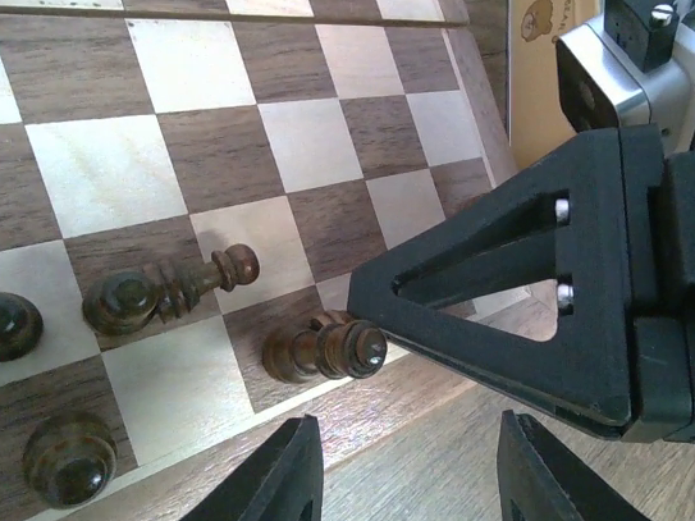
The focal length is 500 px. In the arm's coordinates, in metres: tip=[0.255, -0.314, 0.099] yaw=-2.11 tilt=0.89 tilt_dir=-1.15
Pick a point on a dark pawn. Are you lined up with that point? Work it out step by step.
Dark pawn: pixel (17, 319)
Spot straight below the gripper: (283, 427)
Offset right in the image ~ -0.065 m
Offset up in the image ~ 0.023 m
Image right, in the arm's axes = (cos(yaw), sin(yaw)) = (cos(-2.11), sin(-2.11)) = (-0.513, -0.858)
Image up, in the arm's axes = (-sin(yaw), cos(yaw)) = (0.858, -0.513)
Move = offset right * image right + offset up * image up = -0.065 * (-0.513, -0.858) + 0.023 * (0.858, -0.513) = (0.053, 0.044) m
New position = tip + move = (0.255, -0.314) + (0.053, 0.044) = (0.308, -0.270) m
Distance to move = sqrt(0.053**2 + 0.044**2) = 0.069 m
Lined up (within 0.02 m)? 0.069 >= 0.02, so no
